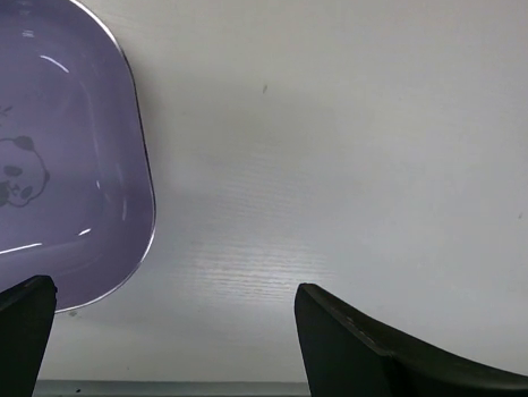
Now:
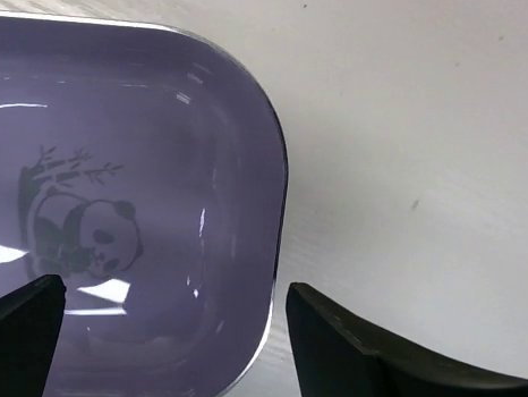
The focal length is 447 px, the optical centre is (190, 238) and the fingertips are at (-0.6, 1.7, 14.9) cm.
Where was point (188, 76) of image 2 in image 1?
[21, 13]
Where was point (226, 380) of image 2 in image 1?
[136, 256]
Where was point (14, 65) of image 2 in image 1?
out of view
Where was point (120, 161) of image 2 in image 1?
[9, 103]
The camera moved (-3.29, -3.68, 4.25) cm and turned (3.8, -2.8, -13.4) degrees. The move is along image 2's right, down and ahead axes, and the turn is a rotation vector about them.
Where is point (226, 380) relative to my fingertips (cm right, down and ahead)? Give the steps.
Match in image 1: (136, 256)
Lens distortion: small
Without the rotation = (136, 256) rotated by (-3.8, 2.8, 13.4) degrees = (152, 275)
Parallax in y = 275 - 380 = -105 px
Pixels from centre = 275 - 238 = 37 px
Depth = (focal length * move down - pixels from centre * move ahead) / parallax = (447 * (-3.68) - 37 * 4.25) / (-105) = (-1644.96 - 157.25) / (-105) = -1802.21 / (-105) = 17.2 cm
Right of the camera = (x - centre x) * depth / focal length = (226 - 190) * 17.2 / 447 = 1.4 cm
Down from the camera = (y - centre y) * depth / focal length = (380 - 238) * 17.2 / 447 = 5.5 cm
From the fingertips = (right, down, depth) - fingertips = (1.4, 5.5, 17.2) - (-0.6, 1.7, 14.9) = (2.0, 3.8, 2.3) cm
Between the fingers? no
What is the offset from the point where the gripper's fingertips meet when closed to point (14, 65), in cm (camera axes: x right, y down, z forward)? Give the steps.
Match in image 1: out of view, so can't triangulate
Depth: about 15.2 cm
Right of the camera: about -6.1 cm
Down from the camera: about -6.0 cm
From the fingertips = (right, down, depth) - fingertips = (-6.1, -6.0, 15.2) - (-0.6, 1.7, 14.9) = (-5.5, -7.7, 0.3) cm
Between the fingers? no
